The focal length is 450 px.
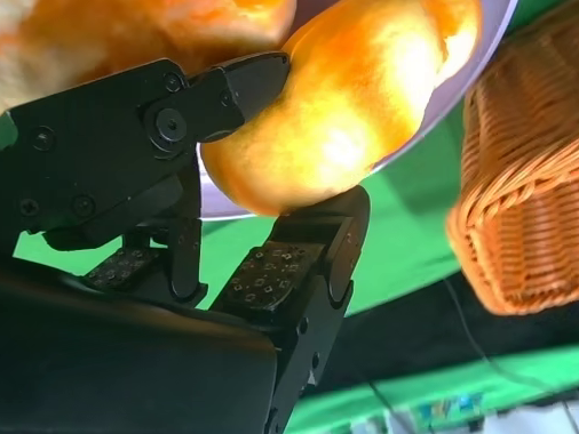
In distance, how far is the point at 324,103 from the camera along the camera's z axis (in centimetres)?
10.7

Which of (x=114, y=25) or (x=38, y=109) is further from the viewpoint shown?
(x=114, y=25)

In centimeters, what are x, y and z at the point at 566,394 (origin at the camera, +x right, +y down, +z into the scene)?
(53.7, 34.5, 85.2)

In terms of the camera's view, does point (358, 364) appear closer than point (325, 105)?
No

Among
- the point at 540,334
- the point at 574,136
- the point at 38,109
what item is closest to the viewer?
the point at 38,109

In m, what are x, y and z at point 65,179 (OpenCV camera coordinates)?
(-0.035, -0.006, 0.070)

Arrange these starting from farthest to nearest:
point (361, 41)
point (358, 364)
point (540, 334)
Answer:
point (358, 364) → point (540, 334) → point (361, 41)

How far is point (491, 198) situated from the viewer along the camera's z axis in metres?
0.154

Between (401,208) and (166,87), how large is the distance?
238 mm

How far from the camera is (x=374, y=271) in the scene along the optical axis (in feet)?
1.235

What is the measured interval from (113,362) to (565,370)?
2.507 feet

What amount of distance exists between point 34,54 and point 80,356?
84 millimetres

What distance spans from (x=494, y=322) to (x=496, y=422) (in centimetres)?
104.3

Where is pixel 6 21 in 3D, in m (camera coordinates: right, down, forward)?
(-0.064, -0.045, 0.100)

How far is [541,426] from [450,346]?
1035mm

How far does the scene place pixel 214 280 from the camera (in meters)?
0.322

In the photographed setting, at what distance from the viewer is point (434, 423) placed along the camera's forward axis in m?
0.798

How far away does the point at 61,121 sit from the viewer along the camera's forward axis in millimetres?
68

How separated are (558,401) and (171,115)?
1.069m

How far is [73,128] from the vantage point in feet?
0.229

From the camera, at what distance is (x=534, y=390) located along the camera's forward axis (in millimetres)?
747

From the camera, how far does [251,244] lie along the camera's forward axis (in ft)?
0.965

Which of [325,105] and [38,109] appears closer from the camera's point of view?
[38,109]
